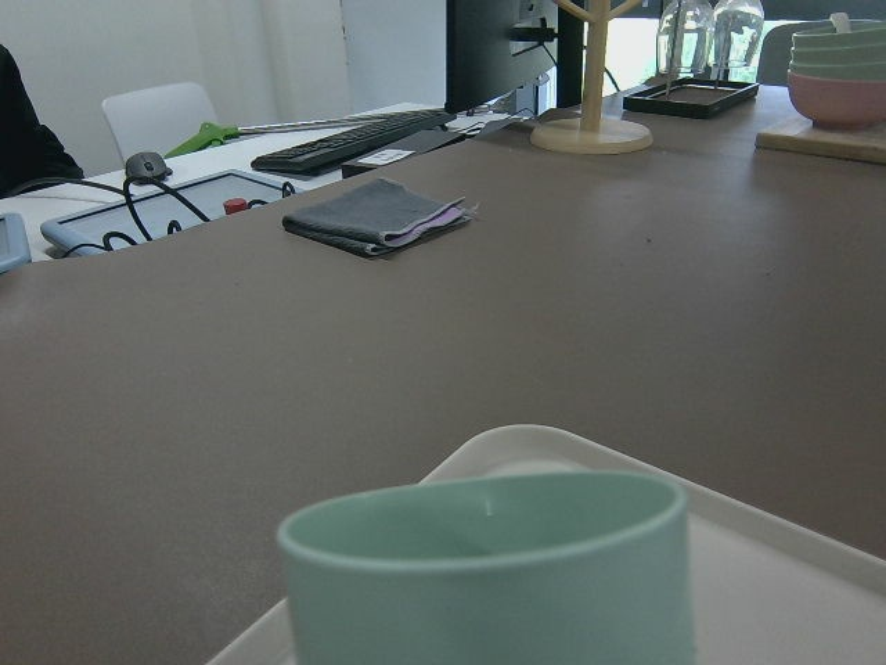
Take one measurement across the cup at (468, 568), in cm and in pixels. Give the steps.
Actual span ≈ 11.5 cm
Opposite edges: (284, 568), (687, 568)
Span in pixels = 687 - 284 = 403 px
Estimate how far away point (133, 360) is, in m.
0.38
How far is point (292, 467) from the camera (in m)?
0.29
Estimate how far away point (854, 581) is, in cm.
22.0
